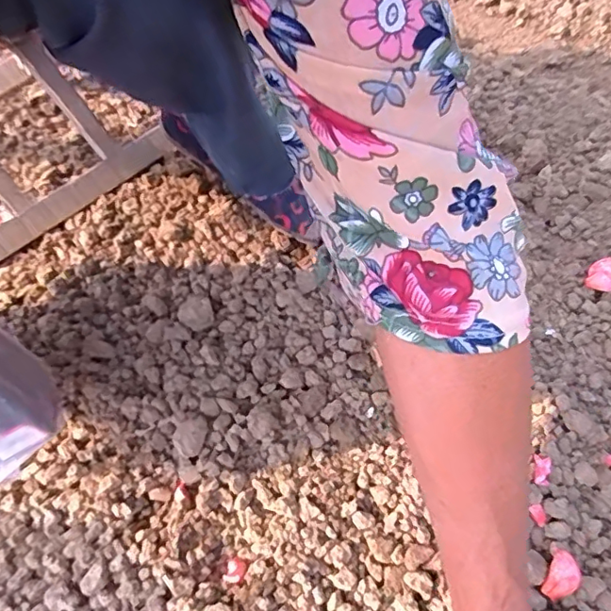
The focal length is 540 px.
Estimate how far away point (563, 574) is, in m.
0.353
